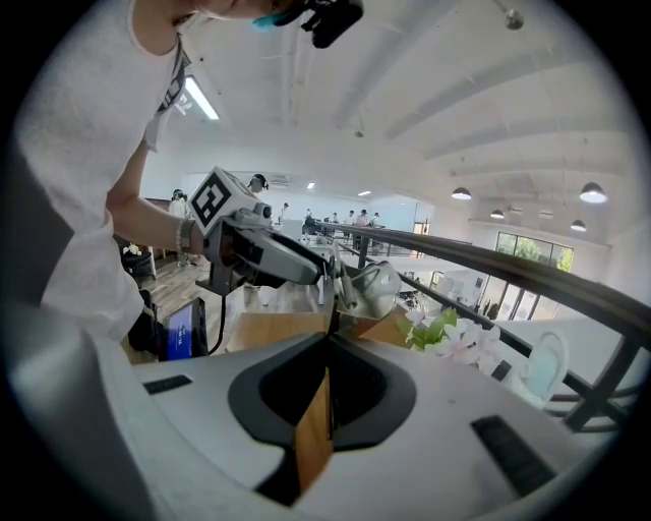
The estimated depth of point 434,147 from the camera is 3.028 meters.
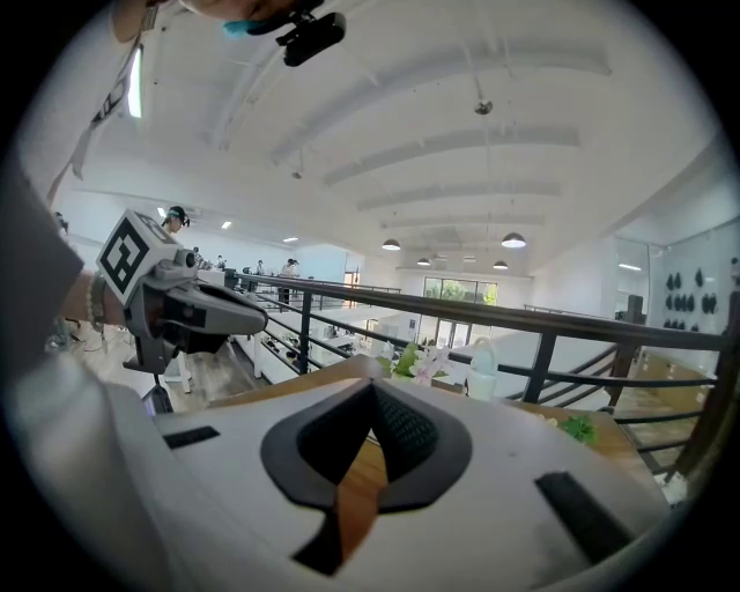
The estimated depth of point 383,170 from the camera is 3.376 meters.
